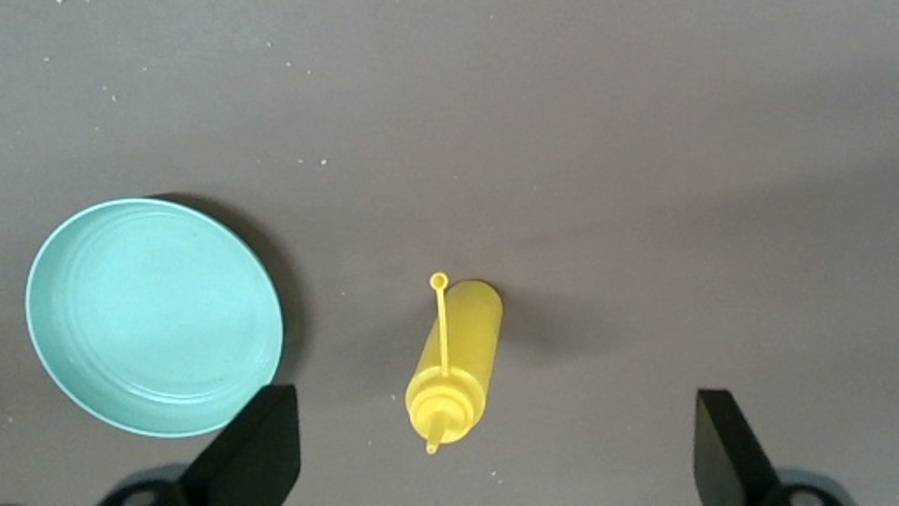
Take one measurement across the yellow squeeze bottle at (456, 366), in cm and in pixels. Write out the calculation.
Physical size ≈ 4.4 cm
Edges: (420, 359), (490, 374)
Size in the image = √((490 − 420)² + (374 − 359)²) = 72 px
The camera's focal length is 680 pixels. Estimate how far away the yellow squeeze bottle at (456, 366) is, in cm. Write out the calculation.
Distance = focal length × physical size ÷ size in the image = 680 × 4.4 ÷ 72 = 41.6 cm
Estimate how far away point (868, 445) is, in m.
0.550
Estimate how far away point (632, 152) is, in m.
0.505
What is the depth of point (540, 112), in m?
0.500
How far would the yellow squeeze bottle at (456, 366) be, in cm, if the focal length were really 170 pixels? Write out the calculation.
Distance = focal length × physical size ÷ size in the image = 170 × 4.4 ÷ 72 = 10.4 cm
